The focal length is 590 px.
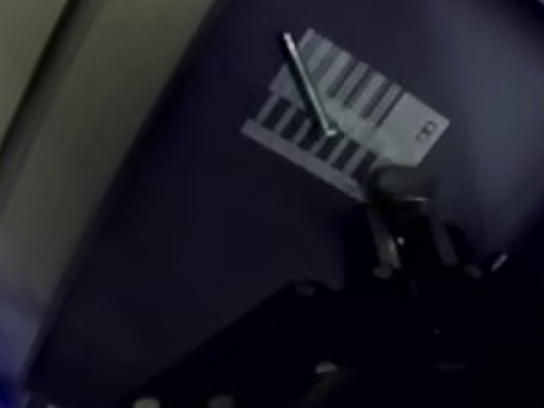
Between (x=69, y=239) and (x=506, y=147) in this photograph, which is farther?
(x=69, y=239)

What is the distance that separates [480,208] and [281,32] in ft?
0.27

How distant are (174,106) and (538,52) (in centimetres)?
10.6

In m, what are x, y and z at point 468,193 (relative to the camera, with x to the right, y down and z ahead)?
(0.061, -0.003, 0.175)

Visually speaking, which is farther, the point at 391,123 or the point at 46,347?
the point at 46,347

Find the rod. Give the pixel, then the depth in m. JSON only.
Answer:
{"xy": [306, 83], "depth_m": 0.156}

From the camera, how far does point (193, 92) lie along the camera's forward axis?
160 millimetres

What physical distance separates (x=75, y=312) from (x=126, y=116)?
7.5cm

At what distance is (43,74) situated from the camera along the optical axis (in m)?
0.17

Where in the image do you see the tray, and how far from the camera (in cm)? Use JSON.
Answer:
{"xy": [188, 190], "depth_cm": 17.6}

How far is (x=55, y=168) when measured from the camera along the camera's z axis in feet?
0.59

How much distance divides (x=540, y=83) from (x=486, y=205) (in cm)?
4.3

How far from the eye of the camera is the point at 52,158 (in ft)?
0.58

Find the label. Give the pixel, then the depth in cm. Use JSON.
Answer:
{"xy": [344, 121], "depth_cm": 16.4}

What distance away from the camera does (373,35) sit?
0.497 ft

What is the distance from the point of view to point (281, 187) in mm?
175

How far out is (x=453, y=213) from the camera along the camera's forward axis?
0.18 meters

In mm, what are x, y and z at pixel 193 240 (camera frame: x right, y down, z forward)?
(-25, 12, 186)

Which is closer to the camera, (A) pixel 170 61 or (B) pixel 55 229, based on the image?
(A) pixel 170 61

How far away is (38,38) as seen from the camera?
0.516 feet
